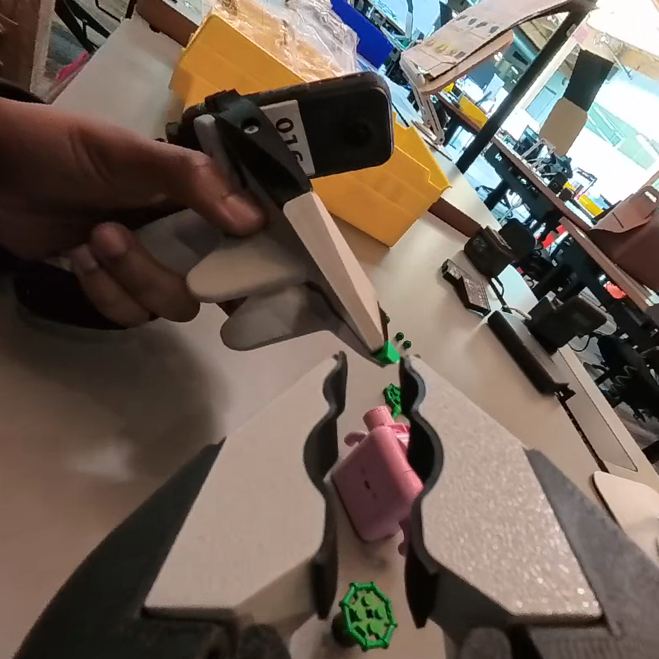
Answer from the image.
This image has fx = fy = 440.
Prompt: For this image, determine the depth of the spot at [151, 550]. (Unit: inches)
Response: 2.8 in

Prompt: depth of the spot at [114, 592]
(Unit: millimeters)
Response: 64 mm

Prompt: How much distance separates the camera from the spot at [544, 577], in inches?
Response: 2.3 in

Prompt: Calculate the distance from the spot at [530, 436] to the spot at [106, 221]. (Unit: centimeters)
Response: 40.0 cm

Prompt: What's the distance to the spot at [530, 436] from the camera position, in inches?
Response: 16.8 in

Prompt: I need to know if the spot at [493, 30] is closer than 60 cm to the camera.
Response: no

